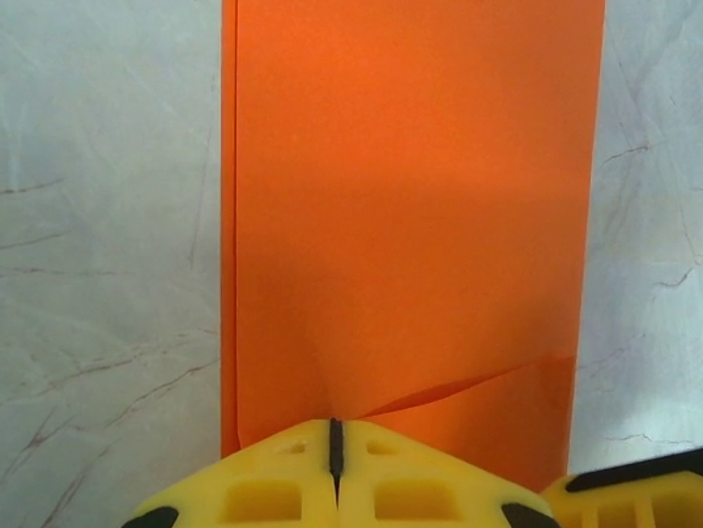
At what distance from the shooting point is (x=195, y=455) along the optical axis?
0.080m

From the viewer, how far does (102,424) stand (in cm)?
7.1

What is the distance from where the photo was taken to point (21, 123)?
63 mm

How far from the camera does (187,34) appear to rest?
0.243 ft

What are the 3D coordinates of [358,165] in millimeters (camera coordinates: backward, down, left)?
(-94, -18, -1)

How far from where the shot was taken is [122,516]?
0.074 metres

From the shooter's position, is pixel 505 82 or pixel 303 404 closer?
pixel 303 404

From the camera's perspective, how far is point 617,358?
6.28 inches

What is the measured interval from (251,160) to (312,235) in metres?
0.017

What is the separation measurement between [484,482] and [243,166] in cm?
5.8

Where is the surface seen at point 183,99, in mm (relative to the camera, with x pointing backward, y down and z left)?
(-75, -24, 25)

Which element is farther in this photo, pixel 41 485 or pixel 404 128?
pixel 404 128

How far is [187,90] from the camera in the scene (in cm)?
7.5

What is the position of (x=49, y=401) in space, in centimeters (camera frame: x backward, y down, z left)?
(-6.7, 1.9, 4.1)

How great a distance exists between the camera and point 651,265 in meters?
0.168

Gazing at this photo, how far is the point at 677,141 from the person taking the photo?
173mm

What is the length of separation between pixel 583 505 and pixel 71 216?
115 millimetres

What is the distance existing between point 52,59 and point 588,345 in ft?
0.475

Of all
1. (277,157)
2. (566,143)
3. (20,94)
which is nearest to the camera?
(20,94)

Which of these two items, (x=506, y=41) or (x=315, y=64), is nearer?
(x=315, y=64)

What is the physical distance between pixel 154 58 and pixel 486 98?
0.072 metres

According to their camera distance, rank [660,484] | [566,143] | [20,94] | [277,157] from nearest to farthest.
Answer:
[20,94], [277,157], [660,484], [566,143]

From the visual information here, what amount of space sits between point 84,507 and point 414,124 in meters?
0.086
